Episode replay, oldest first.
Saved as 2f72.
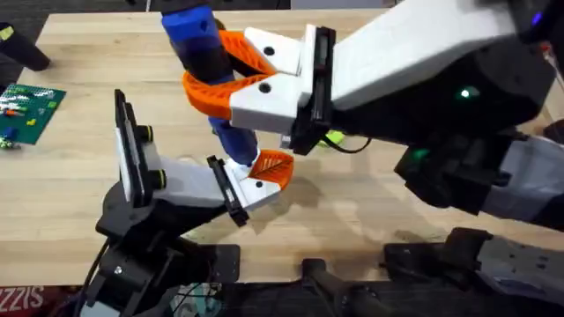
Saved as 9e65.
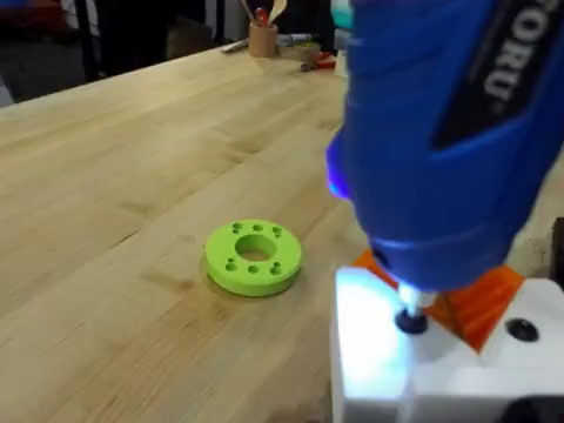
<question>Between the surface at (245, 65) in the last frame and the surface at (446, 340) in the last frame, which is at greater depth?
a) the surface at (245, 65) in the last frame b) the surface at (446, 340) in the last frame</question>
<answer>a</answer>
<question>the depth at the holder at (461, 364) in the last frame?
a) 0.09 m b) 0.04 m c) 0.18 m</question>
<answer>a</answer>
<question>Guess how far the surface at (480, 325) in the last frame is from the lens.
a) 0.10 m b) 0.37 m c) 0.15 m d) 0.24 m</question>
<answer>a</answer>
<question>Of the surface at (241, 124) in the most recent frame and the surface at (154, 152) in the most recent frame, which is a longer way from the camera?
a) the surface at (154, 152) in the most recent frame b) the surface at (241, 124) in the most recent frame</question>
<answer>b</answer>
